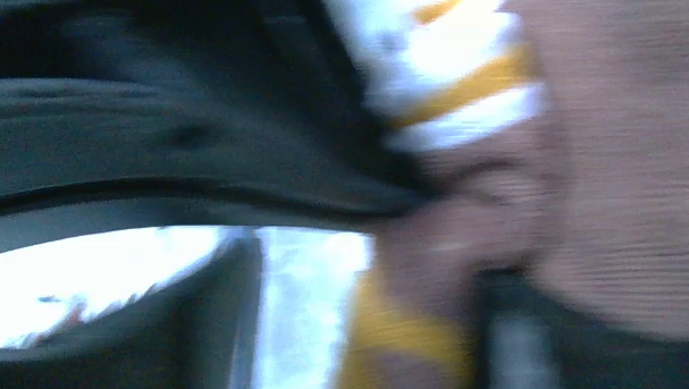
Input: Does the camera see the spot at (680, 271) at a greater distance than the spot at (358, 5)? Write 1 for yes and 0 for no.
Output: 0
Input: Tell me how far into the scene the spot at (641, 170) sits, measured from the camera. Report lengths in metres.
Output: 0.097m.
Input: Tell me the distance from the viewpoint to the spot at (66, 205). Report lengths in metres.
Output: 0.082m.
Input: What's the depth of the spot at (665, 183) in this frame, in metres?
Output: 0.092m.
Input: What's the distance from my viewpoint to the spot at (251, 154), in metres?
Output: 0.094m.
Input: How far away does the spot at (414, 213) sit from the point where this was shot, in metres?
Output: 0.115m.
